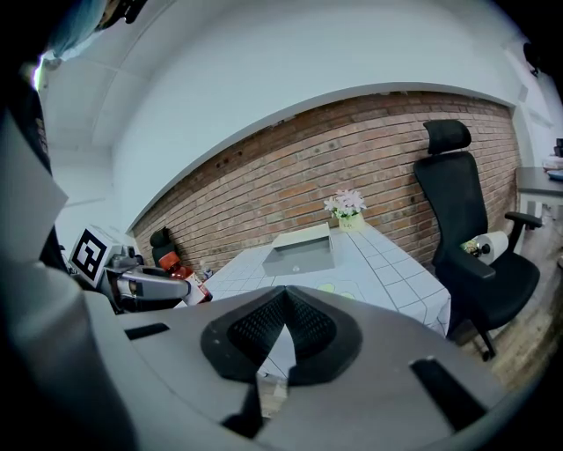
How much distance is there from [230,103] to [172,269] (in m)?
0.878

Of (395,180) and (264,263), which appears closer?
(264,263)

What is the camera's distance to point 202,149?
69.6 cm

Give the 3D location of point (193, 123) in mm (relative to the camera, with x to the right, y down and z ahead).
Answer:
(-590, -661, 660)

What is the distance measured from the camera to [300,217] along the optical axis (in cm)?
79.0

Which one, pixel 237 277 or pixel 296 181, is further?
pixel 296 181

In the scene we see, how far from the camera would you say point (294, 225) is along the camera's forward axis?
813 mm

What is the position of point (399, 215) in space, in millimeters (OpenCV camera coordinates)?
(680, -48, 629)

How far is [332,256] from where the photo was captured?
0.376 meters

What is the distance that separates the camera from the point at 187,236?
1105mm

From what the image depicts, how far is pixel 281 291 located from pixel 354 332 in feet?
0.200

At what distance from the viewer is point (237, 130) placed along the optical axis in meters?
0.617

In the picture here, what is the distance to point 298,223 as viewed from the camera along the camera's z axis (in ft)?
2.628

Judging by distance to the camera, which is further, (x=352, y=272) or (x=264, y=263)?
(x=264, y=263)

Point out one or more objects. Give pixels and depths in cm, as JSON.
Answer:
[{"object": "box", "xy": [301, 249], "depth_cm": 54.5}]

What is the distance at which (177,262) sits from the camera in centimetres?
17.8

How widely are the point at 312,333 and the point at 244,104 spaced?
904 millimetres

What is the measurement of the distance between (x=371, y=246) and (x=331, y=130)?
632mm
